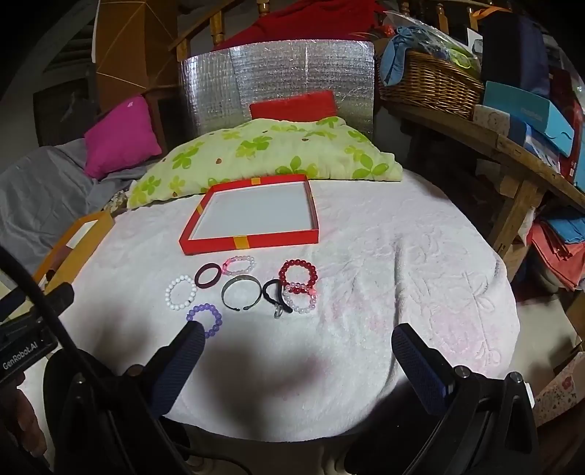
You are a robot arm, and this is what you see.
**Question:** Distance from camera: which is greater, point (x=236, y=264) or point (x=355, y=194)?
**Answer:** Point (x=355, y=194)

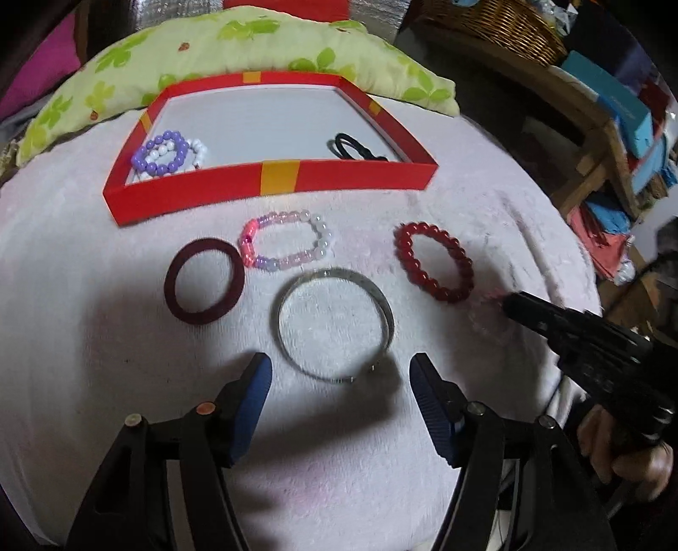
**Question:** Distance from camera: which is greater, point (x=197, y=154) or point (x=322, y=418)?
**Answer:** Point (x=197, y=154)

